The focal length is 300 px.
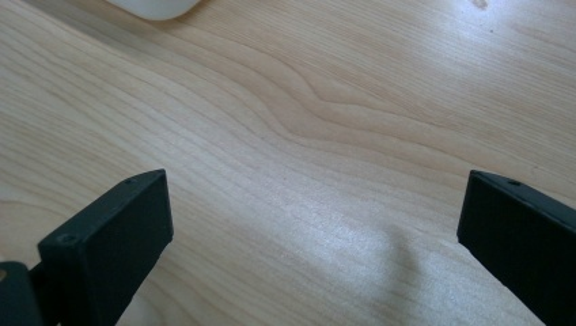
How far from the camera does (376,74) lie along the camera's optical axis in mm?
156

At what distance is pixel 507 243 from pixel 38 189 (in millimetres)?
171

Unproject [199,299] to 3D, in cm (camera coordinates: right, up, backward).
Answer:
(-3.2, -5.0, -10.7)

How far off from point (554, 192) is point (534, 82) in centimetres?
6.3

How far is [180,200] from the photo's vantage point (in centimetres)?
12.5

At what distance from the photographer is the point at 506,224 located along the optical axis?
0.233ft

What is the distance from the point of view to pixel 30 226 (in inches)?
4.72

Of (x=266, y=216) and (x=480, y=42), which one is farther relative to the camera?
(x=480, y=42)

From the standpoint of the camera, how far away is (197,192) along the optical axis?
0.126 metres

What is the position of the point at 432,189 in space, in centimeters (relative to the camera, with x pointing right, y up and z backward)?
(6.2, -1.2, -12.6)

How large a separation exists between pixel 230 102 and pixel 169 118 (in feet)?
0.101

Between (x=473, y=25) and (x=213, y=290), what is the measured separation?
19.9 centimetres

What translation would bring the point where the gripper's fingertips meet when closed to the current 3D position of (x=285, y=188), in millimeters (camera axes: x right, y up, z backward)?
(-9, -4, -15)

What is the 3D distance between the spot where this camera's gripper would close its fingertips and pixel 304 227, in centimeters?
2.1

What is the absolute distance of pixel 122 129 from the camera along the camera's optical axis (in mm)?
141

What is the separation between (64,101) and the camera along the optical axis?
5.87 inches

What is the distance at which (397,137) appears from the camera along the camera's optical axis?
0.454 ft

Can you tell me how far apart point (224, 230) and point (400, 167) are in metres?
0.080

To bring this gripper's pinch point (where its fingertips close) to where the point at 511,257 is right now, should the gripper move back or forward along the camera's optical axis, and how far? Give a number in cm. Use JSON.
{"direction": "back", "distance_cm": 4.3}

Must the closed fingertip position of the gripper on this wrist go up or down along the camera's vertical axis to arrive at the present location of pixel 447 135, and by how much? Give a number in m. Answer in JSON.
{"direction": "up", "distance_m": 0.020}

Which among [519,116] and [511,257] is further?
[519,116]

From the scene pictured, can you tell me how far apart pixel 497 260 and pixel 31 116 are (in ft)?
0.651

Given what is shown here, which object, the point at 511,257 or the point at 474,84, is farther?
the point at 474,84

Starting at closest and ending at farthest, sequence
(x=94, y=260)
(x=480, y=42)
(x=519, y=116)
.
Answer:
(x=94, y=260)
(x=519, y=116)
(x=480, y=42)

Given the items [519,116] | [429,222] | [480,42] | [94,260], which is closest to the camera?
[94,260]

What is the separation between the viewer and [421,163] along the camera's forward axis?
0.434 feet

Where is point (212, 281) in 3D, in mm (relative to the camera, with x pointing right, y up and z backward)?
(-28, -45, -110)
